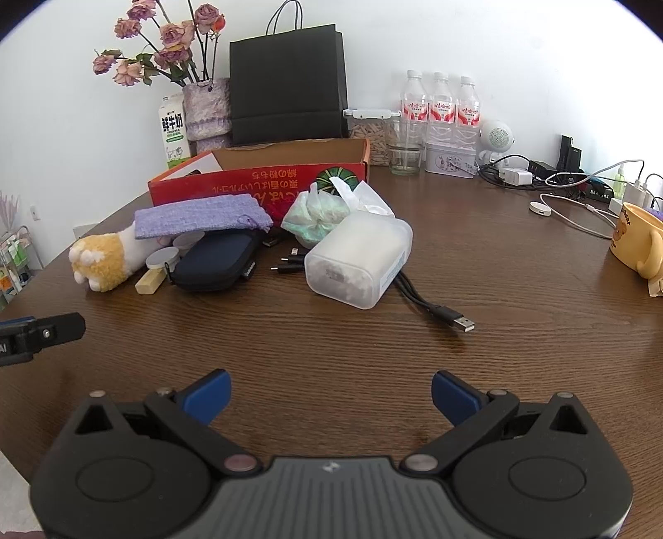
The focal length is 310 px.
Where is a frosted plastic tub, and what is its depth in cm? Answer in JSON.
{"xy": [361, 261], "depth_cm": 22.4}
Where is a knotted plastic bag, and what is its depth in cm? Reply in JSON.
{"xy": [319, 212], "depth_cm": 27.6}
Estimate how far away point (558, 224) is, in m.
0.38
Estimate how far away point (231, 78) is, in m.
0.53
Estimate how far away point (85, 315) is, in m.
0.25
